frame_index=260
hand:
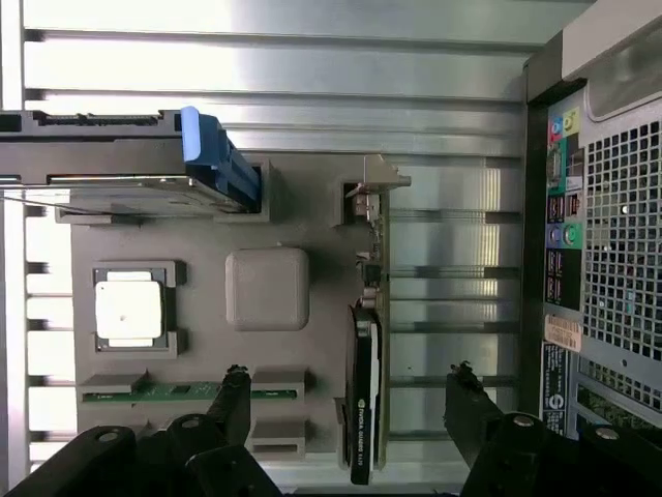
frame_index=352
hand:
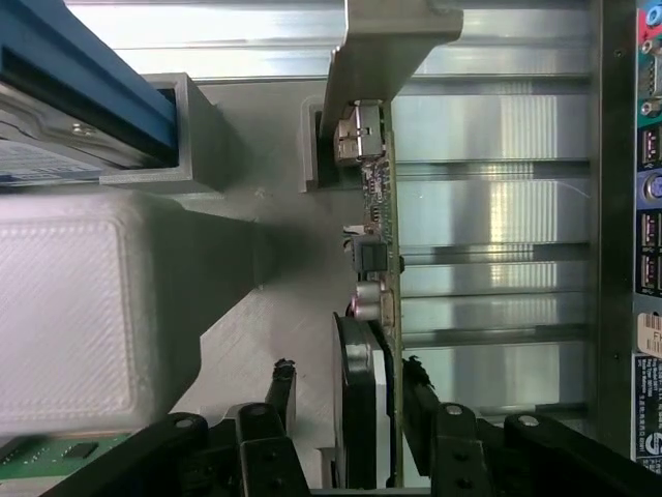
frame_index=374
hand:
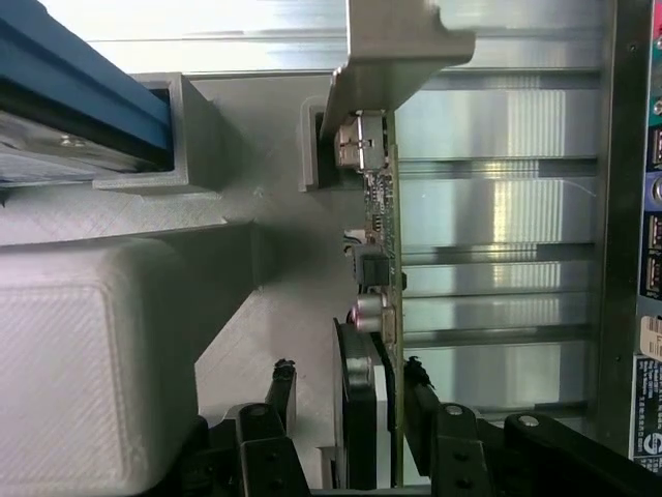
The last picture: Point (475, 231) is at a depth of 19.0 centimetres.
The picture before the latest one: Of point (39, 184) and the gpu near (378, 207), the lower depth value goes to the gpu near (378, 207).
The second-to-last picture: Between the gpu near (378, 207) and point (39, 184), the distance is 15.0 centimetres.
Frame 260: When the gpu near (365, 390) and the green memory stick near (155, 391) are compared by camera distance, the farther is the green memory stick.
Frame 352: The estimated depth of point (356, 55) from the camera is 7.3 centimetres.
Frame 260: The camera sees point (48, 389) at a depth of 28.7 centimetres.
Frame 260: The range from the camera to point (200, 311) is 27.9 centimetres.
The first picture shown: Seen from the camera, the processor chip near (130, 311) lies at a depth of 26.2 centimetres.
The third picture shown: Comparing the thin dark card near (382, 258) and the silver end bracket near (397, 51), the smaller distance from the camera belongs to the silver end bracket.
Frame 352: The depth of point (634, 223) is 17.7 centimetres.
